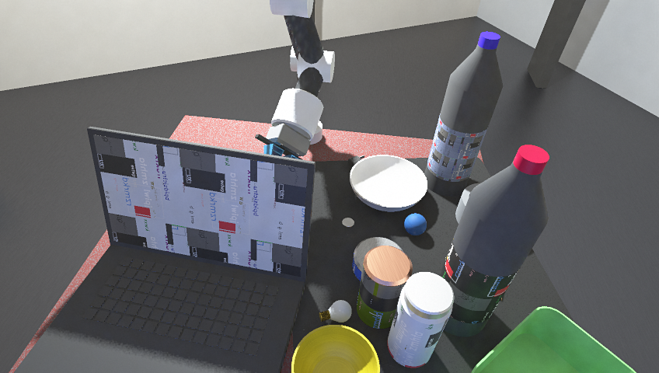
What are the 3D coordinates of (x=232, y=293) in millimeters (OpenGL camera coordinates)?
(-149, -164, -621)

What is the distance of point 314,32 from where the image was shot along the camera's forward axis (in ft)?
2.149

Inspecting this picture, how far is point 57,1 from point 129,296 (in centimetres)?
245.8

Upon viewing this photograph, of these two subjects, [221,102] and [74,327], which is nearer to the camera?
[74,327]

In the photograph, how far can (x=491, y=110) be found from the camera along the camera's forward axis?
686mm

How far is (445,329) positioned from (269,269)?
283 mm

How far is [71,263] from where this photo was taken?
1597mm

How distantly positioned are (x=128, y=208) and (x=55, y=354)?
220 mm

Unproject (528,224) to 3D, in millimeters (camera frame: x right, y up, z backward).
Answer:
(214, -41, -435)

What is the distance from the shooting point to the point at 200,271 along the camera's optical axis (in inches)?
25.56

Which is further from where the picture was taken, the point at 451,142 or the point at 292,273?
the point at 451,142

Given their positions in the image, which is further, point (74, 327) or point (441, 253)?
point (441, 253)

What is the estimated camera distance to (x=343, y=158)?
0.890 m

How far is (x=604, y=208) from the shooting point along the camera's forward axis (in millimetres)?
1929

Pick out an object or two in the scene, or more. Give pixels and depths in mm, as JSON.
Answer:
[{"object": "bottle", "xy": [494, 239], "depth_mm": 452}, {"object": "can", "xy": [382, 285], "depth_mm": 520}, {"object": "jar", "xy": [420, 318], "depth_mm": 474}, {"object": "laptop", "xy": [186, 262], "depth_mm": 661}]

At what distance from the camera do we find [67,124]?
2264 mm

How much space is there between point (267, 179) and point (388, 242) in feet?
0.786

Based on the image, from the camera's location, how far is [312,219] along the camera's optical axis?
75.5 centimetres
